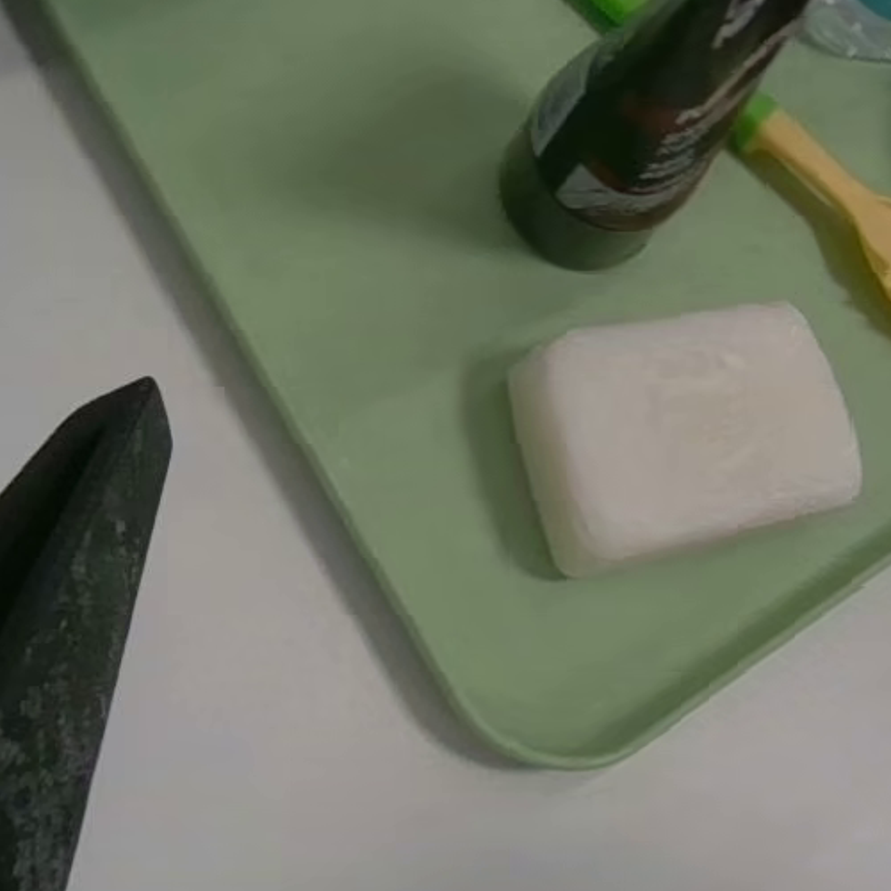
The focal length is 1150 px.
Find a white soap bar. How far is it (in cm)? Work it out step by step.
Position in the image: (688, 442)
Endpoints: (655, 322), (715, 540)
Apparent size = sqrt((715 - 655)^2 + (540 - 322)^2) = 226 px
True size ≈ 5.7 cm
Depth = focal length * true size / apparent size = 1150 * 5.7 / 226 = 29.0 cm
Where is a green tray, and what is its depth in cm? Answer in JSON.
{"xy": [316, 24], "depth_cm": 31.8}
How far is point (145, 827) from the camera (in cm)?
24.8
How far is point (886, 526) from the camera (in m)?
0.332
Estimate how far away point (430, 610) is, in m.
0.281
